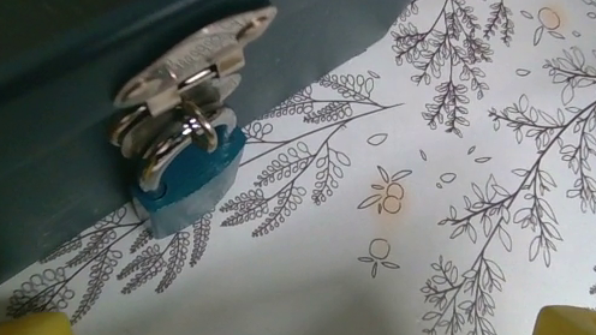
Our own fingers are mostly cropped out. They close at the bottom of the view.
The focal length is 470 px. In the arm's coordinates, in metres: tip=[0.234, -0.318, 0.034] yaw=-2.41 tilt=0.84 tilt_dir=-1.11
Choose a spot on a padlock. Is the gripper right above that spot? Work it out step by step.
Padlock: at (190, 178)
Going straight down, the gripper lands at: (281, 330)
Error right in the image ≈ -0.025 m
Error up in the image ≈ 0.028 m
Image right, in the arm's axes = (cos(yaw), sin(yaw)) = (cos(-2.41), sin(-2.41)) = (-0.744, -0.668)
Image up, in the arm's axes = (-sin(yaw), cos(yaw)) = (0.668, -0.744)
Move = error right × image right + error up × image up = -0.025 × (-0.744, -0.668) + 0.028 × (0.668, -0.744) = (0.037, -0.004) m
Goal = tip + move = (0.234, -0.318) + (0.037, -0.004) = (0.271, -0.322) m
Distance to move = √(0.037² + (-0.004)²) = 0.037 m
Lined up (within 0.02 m)? 0.037 ≥ 0.02, so no
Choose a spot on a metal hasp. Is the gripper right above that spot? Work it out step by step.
Metal hasp: at (196, 65)
Going straight down, the gripper lands at: (281, 330)
Error right in the image ≈ -0.026 m
Error up in the image ≈ 0.031 m
Image right, in the arm's axes = (cos(yaw), sin(yaw)) = (cos(-2.41), sin(-2.41)) = (-0.744, -0.668)
Image up, in the arm's axes = (-sin(yaw), cos(yaw)) = (0.668, -0.744)
Move = error right × image right + error up × image up = -0.026 × (-0.744, -0.668) + 0.031 × (0.668, -0.744) = (0.040, -0.006) m
Goal = tip + move = (0.234, -0.318) + (0.040, -0.006) = (0.274, -0.324) m
Distance to move = √(0.040² + (-0.006)²) = 0.040 m
Lined up (within 0.02 m)? 0.040 ≥ 0.02, so no
